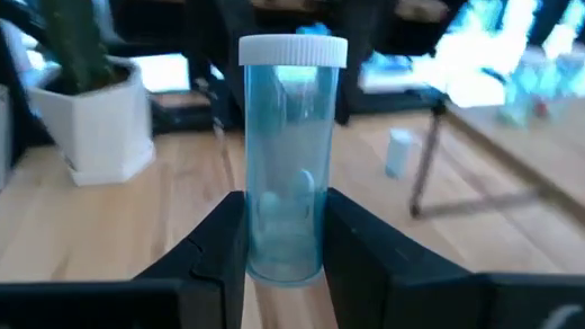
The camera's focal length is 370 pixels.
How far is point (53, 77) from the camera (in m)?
0.457
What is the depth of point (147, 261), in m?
0.385
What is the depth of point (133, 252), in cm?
39.5
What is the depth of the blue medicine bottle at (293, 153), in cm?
9.2
